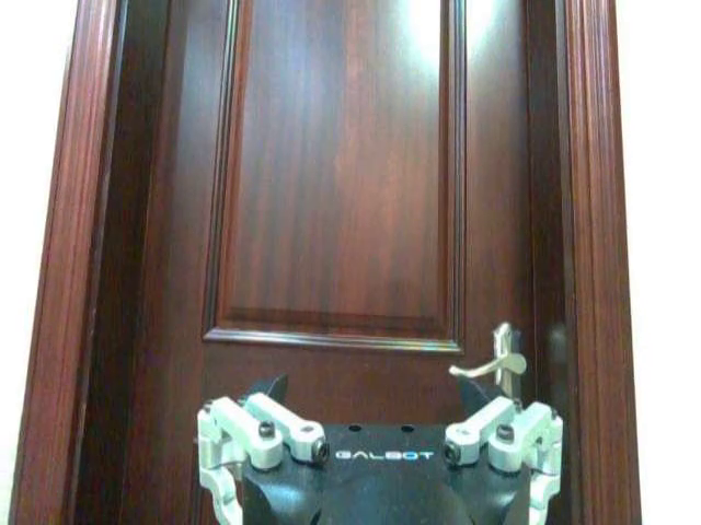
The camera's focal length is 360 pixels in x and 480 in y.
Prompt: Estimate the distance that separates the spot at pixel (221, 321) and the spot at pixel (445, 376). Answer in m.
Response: 0.386

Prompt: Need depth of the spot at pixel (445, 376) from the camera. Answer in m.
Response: 0.596

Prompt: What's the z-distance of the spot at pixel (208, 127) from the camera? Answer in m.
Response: 0.652

